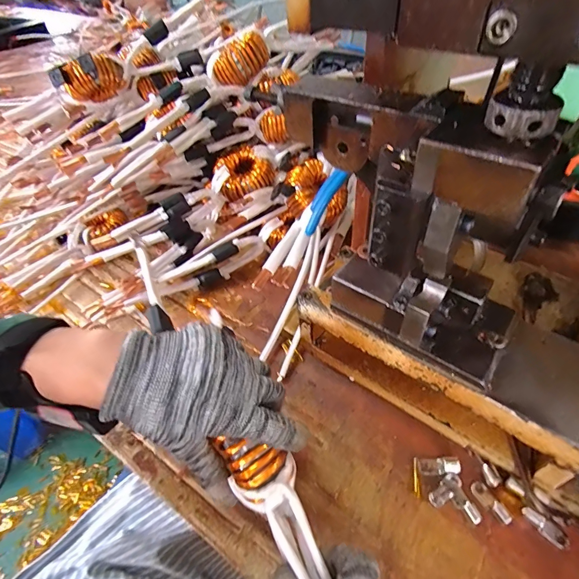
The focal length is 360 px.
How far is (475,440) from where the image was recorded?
30.6cm

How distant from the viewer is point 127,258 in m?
0.51

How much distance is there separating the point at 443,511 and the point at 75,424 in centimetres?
29.6

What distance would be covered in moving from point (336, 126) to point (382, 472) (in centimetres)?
27.9

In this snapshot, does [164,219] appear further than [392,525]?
Yes

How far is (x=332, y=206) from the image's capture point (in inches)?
17.56

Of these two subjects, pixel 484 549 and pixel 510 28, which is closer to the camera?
pixel 510 28

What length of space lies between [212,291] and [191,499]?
23.7 centimetres

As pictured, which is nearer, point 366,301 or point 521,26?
point 521,26

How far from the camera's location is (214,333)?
25.4 cm

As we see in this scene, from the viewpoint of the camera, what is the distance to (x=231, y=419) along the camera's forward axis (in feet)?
0.73

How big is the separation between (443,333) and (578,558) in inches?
7.14

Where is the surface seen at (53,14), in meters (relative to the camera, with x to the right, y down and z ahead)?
(-1.087, -1.266, 1.662)

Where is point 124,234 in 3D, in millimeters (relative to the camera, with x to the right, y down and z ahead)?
(-195, -65, 428)

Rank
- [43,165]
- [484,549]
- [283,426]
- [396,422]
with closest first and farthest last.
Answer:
[283,426] < [484,549] < [396,422] < [43,165]

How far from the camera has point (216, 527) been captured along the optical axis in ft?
0.94

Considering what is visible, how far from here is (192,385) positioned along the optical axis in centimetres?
22.9

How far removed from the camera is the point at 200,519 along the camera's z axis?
292 millimetres

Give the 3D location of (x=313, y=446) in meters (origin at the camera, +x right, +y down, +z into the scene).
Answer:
(0.022, 0.141, 0.326)

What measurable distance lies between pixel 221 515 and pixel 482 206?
0.969ft

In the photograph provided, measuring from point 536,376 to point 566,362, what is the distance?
0.03 metres

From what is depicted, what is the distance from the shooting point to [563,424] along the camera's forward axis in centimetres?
24.2

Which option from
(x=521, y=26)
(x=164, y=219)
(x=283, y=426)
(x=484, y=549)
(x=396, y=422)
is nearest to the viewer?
(x=521, y=26)
